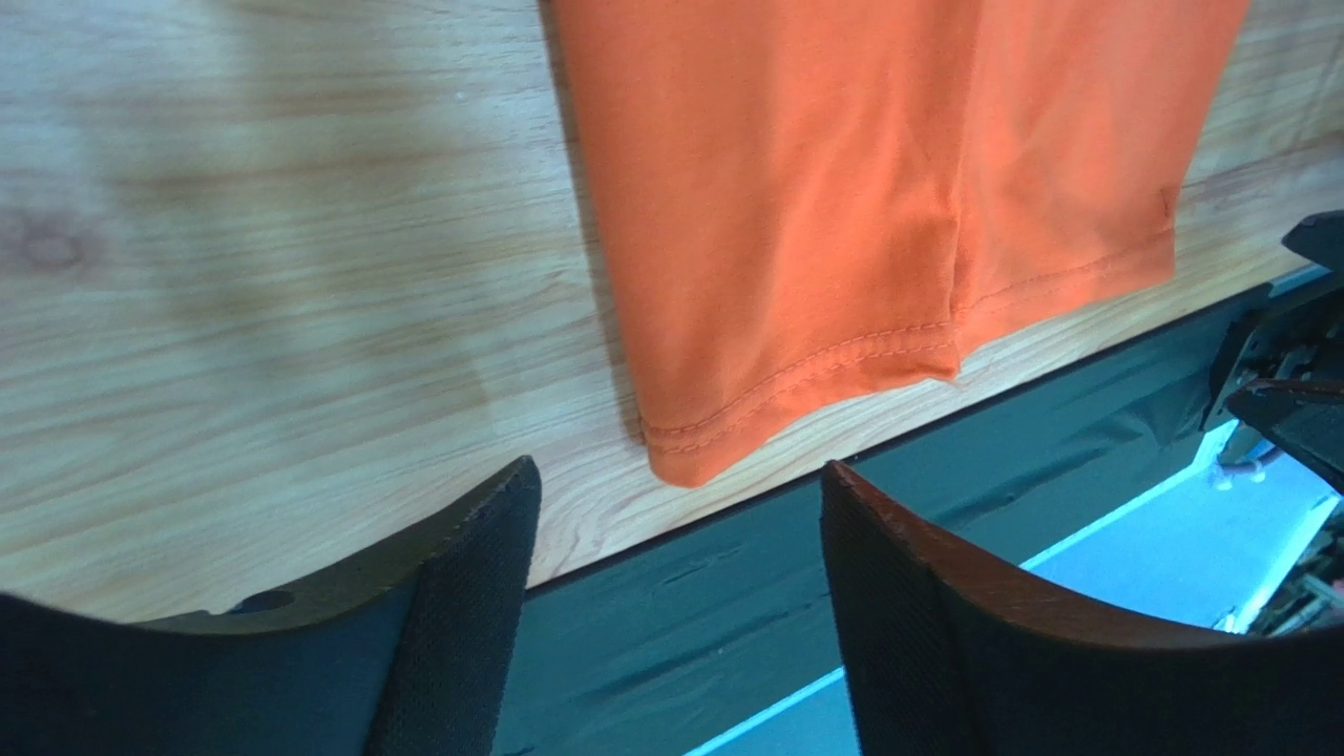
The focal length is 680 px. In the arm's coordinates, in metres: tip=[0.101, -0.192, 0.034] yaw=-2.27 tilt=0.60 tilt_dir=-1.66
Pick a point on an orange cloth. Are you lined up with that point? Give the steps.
Orange cloth: at (888, 169)
Going straight down, the gripper lands at: (634, 419)
Offset right in the picture ≈ 0.071 m
Offset up in the picture ≈ 0.052 m
Picture right, in the arm's axes = (cos(yaw), sin(yaw)) = (cos(-2.27), sin(-2.27)) = (-0.644, -0.765)
Picture up, in the arm's axes = (-sin(yaw), cos(yaw)) = (0.765, -0.644)
Move = offset right · picture right + offset up · picture up = 0.071 · (-0.644, -0.765) + 0.052 · (0.765, -0.644) = (-0.006, -0.088) m
New position = tip + move = (0.101, -0.192) + (-0.006, -0.088) = (0.095, -0.280) m
Length of the move = √((-0.006)² + (-0.088)²) = 0.088 m
Lined up (within 0.02 m)? 0.088 ≥ 0.02, so no
